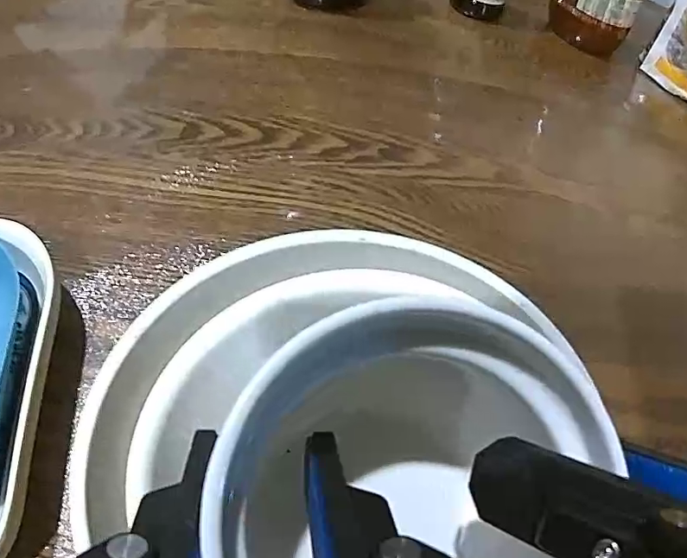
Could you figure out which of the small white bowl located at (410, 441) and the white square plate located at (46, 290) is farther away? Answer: The white square plate, I'd say.
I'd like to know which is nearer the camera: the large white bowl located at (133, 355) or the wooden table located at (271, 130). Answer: The large white bowl.
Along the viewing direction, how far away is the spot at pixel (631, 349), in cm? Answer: 22.1 cm.
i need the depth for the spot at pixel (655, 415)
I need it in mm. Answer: The depth is 203 mm.
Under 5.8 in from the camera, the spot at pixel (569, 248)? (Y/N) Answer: N
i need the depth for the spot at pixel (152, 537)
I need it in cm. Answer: That's 7.6 cm.
